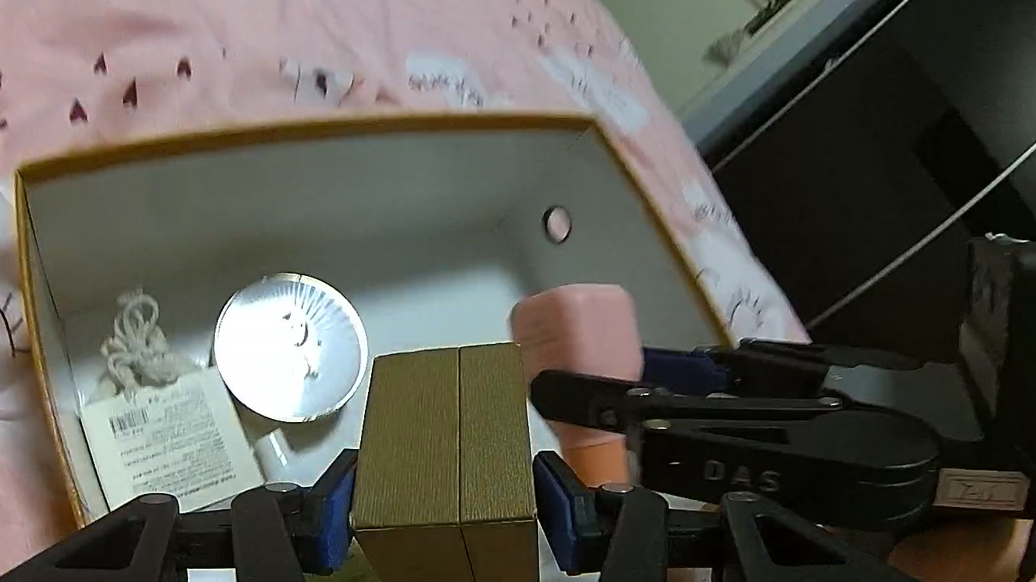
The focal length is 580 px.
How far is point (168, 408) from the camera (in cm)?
22.0
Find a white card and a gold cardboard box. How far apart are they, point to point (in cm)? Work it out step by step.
White card: at (175, 440), depth ≈ 21.6 cm
Gold cardboard box: at (445, 527), depth ≈ 11.5 cm
Offset in the image plane ≈ 11.3 cm
Depth offset = 21.6 - 11.5 = 10.1 cm
Straight-line distance = sqrt(offset in the image plane^2 + depth offset^2) = sqrt(11.3^2 + 10.1^2) = 15.2 cm
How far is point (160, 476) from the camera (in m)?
0.206
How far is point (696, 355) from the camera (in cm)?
22.2
